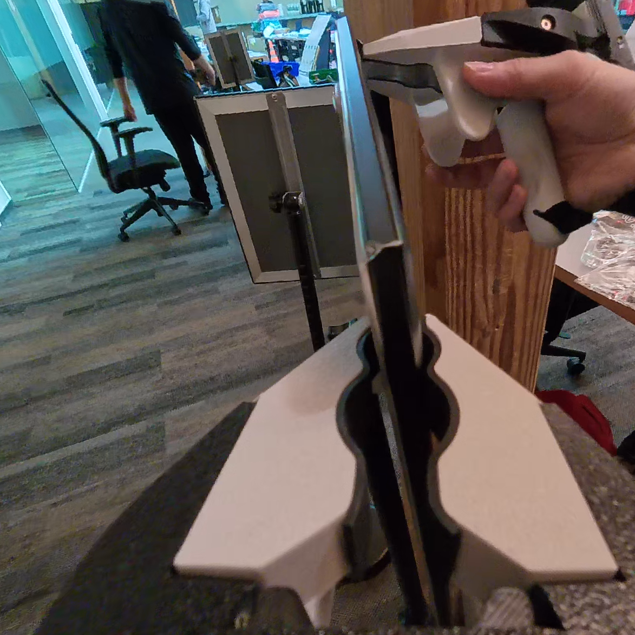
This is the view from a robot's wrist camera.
### Range to the surface at <98, 344>?
Options: 171.4 inches | 56.7 inches | 298.0 inches | 98.6 inches
98.6 inches

### the depth at the surface at <499, 74>?
Options: 16.0 inches | 9.6 inches | 26.8 inches
9.6 inches

### How far is it from the surface at <499, 74> over to the surface at <236, 277>?
Options: 60.1 inches | 107.2 inches
107.2 inches

